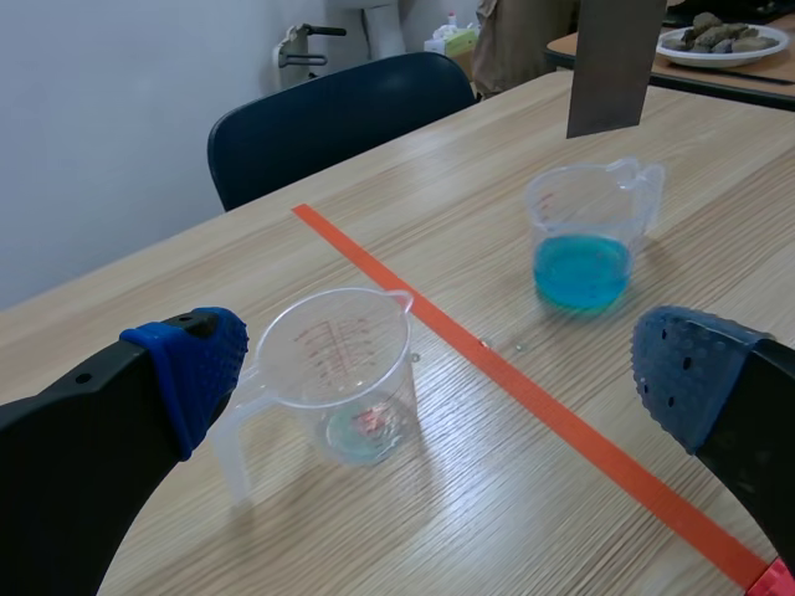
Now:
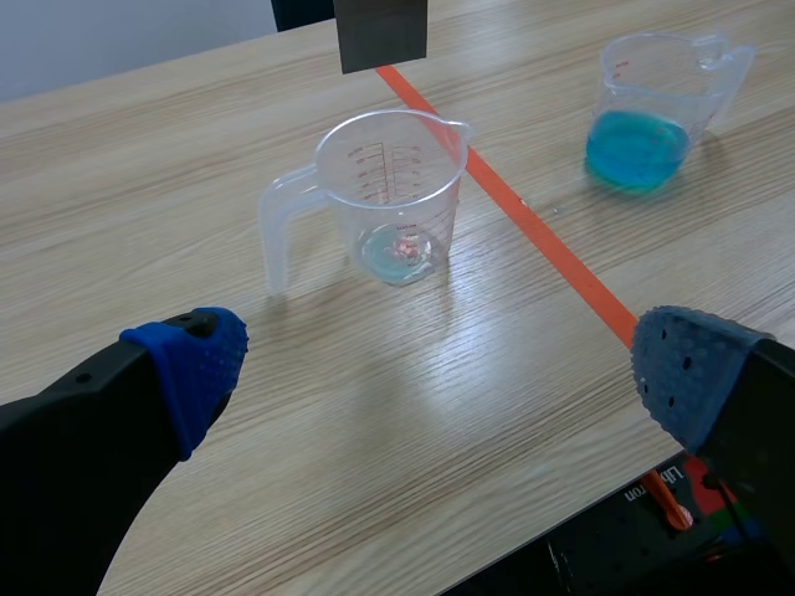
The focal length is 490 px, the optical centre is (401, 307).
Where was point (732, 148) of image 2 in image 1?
[673, 249]
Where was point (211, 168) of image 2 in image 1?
hidden
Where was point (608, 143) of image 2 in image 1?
[553, 272]
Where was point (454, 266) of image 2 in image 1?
[425, 431]
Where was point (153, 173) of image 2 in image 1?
hidden
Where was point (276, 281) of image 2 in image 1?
[237, 488]
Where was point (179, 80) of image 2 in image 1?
[131, 277]
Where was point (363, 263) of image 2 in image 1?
[327, 452]
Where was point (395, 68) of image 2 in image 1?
[338, 228]
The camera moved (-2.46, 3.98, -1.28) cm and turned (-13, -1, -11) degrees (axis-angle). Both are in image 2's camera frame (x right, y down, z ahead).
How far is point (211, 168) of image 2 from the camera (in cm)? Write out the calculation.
Match in image 1: hidden, so can't triangulate
Estimated depth ≈ 43.8 cm
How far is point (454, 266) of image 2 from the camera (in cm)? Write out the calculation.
Match in image 1: (425, 431)
Lens distortion: small
With the camera's turn undone = (425, 431) rotated by (13, 1, 11) degrees = (420, 321)
Parallax in y = 321 − 266 = 55 px
Pixels from centre = 321 − 307 = 14 px
Depth = (focal length × move down − pixels from centre × move ahead) ÷ parallax = (490 × 3.98 − 14 × (-1.28)) ÷ 55 = (1950.2 − (-17.92)) ÷ 55 = 1968.12 ÷ 55 = 35.8 cm
